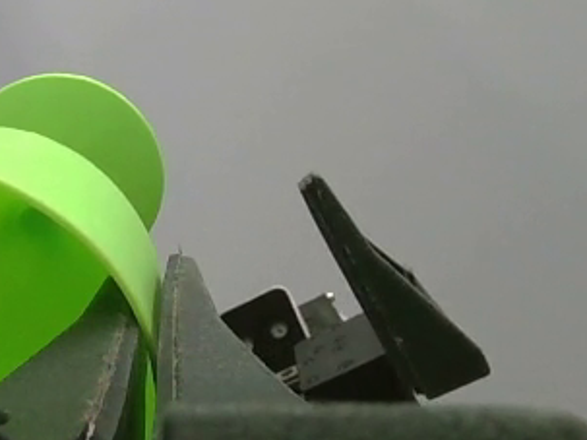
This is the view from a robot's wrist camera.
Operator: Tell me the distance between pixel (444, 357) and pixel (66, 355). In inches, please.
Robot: 6.6 inches.
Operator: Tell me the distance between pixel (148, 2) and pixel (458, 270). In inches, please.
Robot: 13.0 inches.
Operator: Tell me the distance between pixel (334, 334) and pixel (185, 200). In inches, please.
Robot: 12.3 inches.
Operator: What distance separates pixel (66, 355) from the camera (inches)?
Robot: 3.7 inches.
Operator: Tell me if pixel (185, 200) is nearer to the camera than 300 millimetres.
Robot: Nope.
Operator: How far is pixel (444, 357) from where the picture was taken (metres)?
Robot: 0.241 metres.
